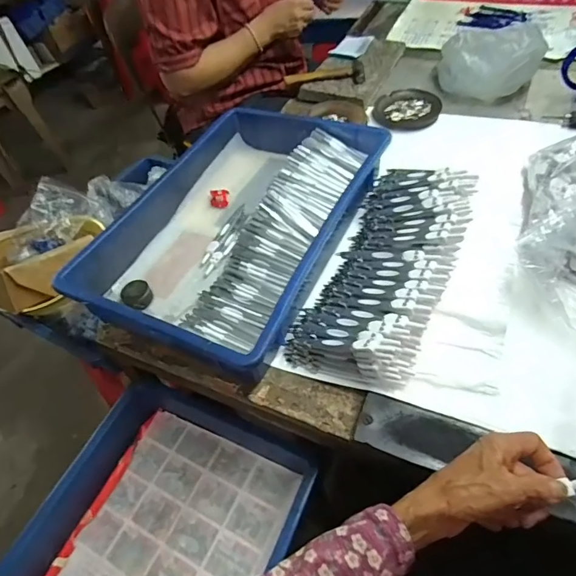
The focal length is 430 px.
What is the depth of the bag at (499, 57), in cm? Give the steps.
Endpoints: (438, 62), (541, 61)
Actual size ≈ 19.7 cm
Size in pixels = √((541 - 438)² + (62 - 61)²) = 103 px
Distance = focal length · actual size / size in pixels = 430 · 19.7 / 103 = 82.2 cm
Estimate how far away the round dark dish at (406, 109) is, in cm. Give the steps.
Endpoints: (372, 109), (441, 109)
Actual size ≈ 12.8 cm
Size in pixels = 441 - 372 = 69 px
Distance = focal length · actual size / size in pixels = 430 · 12.8 / 69 = 79.8 cm
